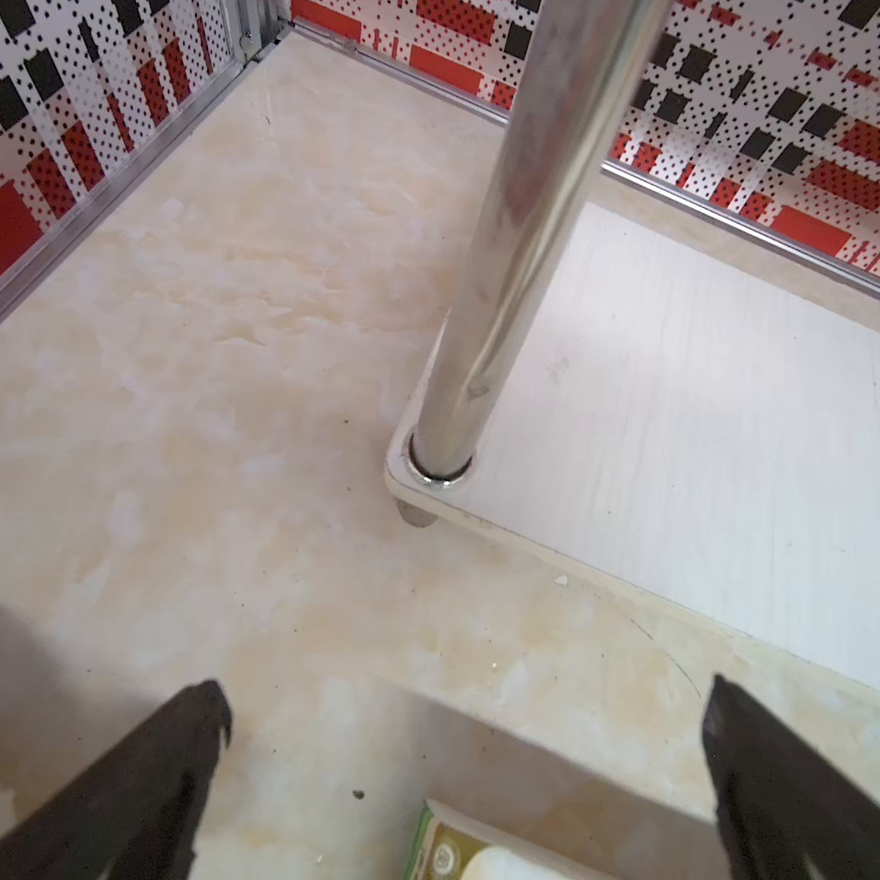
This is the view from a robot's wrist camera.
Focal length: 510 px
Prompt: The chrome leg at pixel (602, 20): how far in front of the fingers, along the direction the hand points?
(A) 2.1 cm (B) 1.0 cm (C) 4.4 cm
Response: (A) 2.1 cm

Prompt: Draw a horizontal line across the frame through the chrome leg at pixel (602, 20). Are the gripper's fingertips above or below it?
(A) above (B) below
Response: (B) below

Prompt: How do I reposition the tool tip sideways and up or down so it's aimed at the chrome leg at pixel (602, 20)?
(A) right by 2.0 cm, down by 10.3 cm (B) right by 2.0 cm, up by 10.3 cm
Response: (B) right by 2.0 cm, up by 10.3 cm

